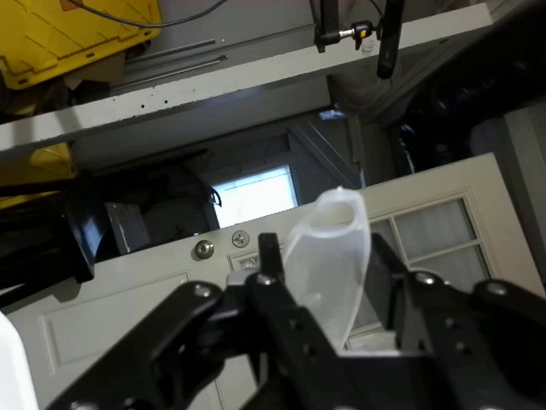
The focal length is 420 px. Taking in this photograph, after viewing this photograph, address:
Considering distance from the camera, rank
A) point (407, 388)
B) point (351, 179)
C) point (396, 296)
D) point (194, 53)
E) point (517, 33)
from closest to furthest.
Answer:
point (407, 388) < point (396, 296) < point (517, 33) < point (194, 53) < point (351, 179)

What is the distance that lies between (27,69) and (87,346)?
1.01m

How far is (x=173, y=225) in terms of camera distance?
311.2cm

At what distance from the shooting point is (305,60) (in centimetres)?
164.1

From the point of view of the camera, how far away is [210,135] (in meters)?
3.13

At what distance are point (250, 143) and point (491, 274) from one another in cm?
212.7

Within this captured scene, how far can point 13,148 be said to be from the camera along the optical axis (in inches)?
54.99

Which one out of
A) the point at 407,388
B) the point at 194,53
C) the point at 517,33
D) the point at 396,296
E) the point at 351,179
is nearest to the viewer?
the point at 407,388

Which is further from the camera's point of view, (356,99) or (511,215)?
(356,99)

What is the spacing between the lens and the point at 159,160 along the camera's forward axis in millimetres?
3130

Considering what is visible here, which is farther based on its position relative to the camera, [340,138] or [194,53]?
[340,138]

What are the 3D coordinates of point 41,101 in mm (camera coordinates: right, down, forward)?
(-871, -389, 1521)

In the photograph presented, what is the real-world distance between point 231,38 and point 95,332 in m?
1.71

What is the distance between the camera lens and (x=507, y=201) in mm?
1617

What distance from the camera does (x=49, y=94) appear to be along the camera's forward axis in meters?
1.54

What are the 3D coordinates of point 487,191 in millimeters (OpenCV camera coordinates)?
(798, -52, 1616)

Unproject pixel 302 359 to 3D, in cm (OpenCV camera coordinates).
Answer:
(0.6, 3.1, 8.5)

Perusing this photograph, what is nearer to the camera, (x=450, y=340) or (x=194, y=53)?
(x=450, y=340)

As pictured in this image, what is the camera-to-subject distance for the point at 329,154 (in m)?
3.25

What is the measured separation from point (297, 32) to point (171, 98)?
1.18 meters

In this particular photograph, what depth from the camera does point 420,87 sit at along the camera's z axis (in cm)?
213.8

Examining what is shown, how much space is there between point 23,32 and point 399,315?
5.637ft

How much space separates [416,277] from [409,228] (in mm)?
1542
